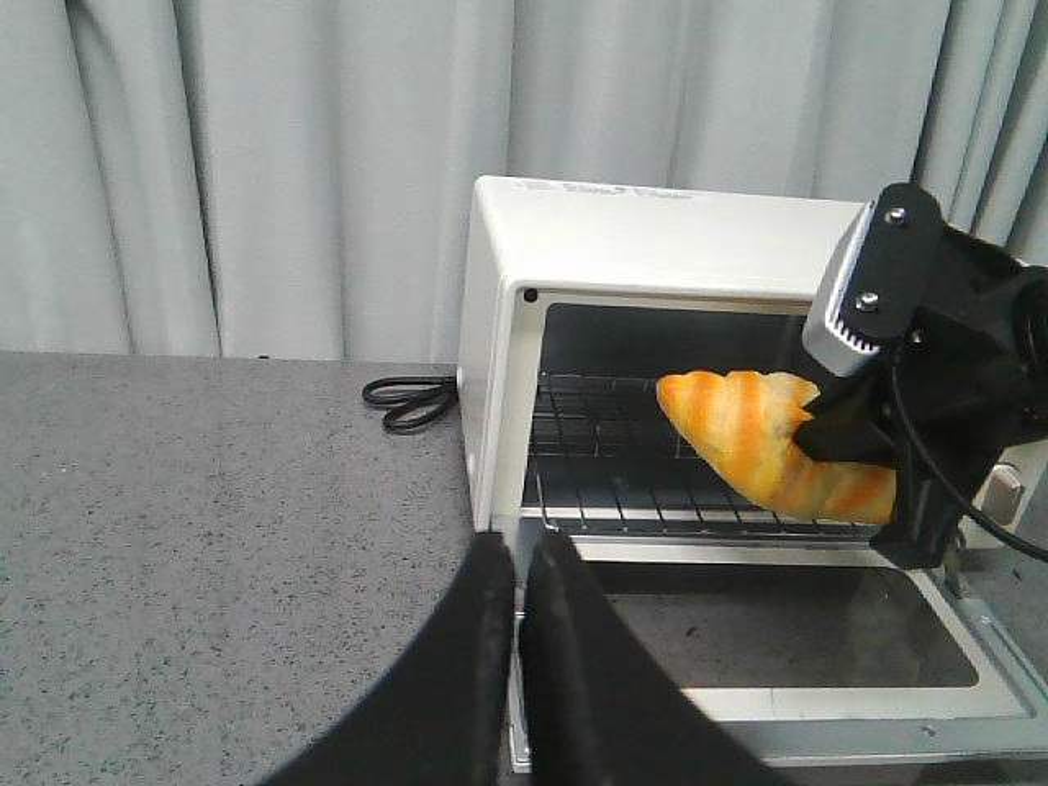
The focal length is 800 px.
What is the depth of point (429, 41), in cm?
63.1
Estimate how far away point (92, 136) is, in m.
0.620
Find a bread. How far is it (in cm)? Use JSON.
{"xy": [740, 418], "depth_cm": 40.4}
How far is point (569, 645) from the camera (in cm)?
8.1
